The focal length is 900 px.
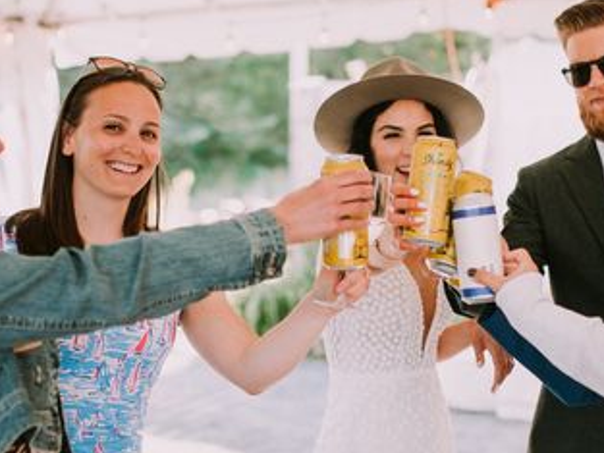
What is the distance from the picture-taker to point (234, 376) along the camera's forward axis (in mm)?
2064

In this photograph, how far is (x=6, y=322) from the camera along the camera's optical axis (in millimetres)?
1136

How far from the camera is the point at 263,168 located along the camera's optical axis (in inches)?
604

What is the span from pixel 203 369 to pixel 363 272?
298 inches

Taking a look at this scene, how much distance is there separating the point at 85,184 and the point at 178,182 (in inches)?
417

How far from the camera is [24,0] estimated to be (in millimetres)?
5809

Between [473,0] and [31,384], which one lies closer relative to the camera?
[31,384]

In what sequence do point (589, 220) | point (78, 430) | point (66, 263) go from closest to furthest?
point (66, 263)
point (78, 430)
point (589, 220)

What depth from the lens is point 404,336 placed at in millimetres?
2407

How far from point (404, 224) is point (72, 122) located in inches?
33.3

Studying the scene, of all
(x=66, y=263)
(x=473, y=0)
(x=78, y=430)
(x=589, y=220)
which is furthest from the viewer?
(x=473, y=0)

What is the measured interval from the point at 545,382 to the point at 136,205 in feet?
3.38

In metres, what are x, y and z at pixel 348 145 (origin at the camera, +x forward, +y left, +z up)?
(2.84, -0.15, 0.25)

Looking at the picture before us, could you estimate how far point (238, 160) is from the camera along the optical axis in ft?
50.9

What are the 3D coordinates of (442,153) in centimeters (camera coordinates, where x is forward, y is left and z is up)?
(172, -27, 14)

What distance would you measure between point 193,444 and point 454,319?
13.4ft

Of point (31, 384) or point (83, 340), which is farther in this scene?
point (83, 340)

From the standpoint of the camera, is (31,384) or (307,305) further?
(307,305)

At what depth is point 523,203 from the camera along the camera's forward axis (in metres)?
2.56

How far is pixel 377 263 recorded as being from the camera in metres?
2.40

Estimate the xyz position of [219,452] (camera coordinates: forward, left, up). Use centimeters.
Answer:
(608, 56, -153)

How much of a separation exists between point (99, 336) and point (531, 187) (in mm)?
1299

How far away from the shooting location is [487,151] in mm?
6688
